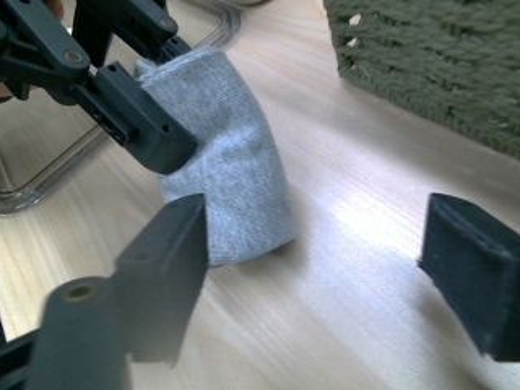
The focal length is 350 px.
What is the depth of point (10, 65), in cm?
10.7
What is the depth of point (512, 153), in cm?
13.0
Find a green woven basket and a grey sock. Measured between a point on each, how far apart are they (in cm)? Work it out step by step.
Green woven basket: at (509, 69), depth ≈ 10.9 cm
Grey sock: at (195, 85), depth ≈ 12.0 cm
Difference across the image ≈ 10.1 cm
Depth difference = 12.0 - 10.9 = 1.1 cm
Distance = sqrt(difference across the image^2 + depth difference^2) = sqrt(10.1^2 + 1.1^2) = 10.2 cm
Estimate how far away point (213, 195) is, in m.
0.125
